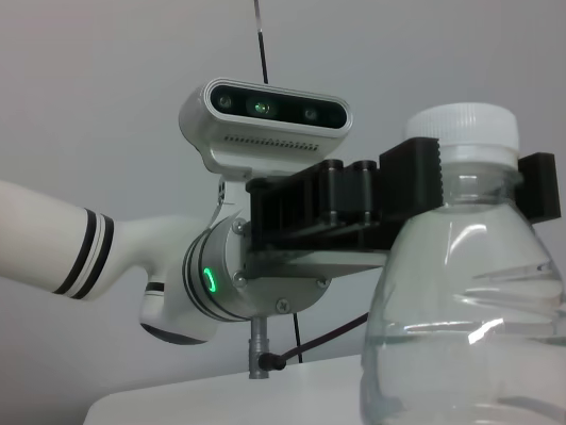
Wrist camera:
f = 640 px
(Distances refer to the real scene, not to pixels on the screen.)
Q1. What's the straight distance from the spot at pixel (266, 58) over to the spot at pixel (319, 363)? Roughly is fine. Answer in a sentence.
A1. I'd say 36 cm.

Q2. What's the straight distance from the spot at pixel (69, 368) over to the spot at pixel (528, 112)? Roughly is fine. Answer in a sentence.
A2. I'd say 60 cm.

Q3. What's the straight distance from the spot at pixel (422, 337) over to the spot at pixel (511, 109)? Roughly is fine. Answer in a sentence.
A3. I'd say 62 cm.

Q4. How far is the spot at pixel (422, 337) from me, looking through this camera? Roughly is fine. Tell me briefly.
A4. Somewhere near 16 cm.

